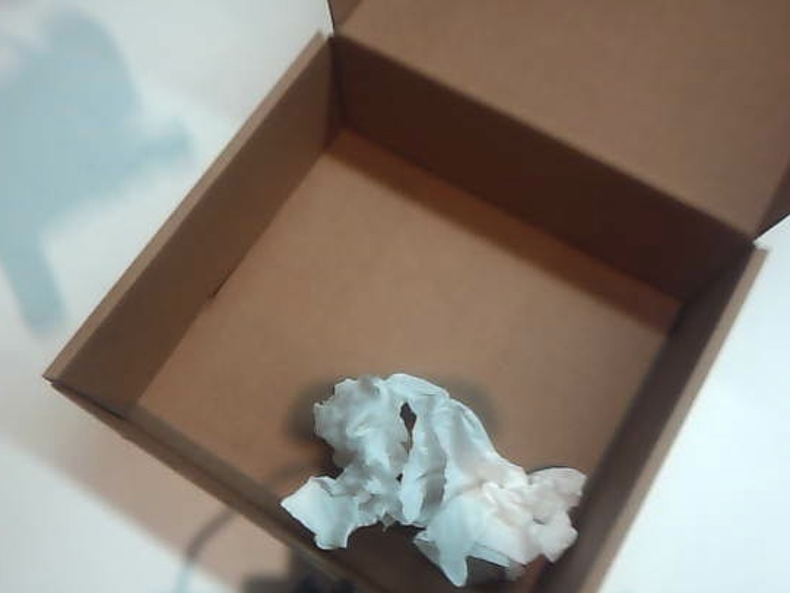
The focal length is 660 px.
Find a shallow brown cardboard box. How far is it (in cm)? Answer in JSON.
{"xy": [505, 203], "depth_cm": 32.0}
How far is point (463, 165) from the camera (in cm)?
31.5
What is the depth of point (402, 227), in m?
0.325
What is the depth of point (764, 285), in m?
0.310
